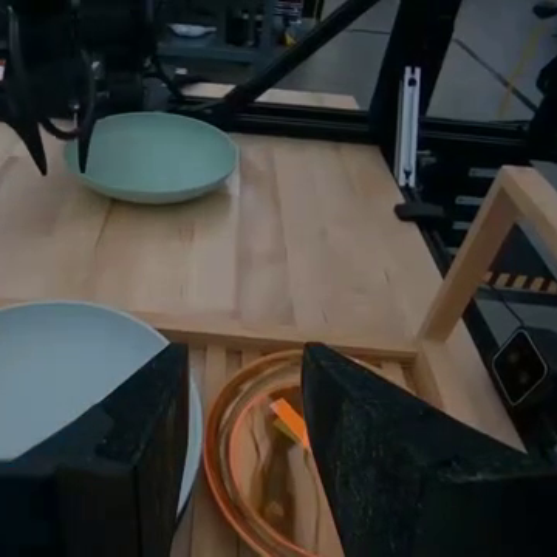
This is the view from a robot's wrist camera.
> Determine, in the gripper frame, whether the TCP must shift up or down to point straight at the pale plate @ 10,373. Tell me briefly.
It's down in the gripper's frame.
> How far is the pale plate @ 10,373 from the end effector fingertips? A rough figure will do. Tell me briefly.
26 centimetres.
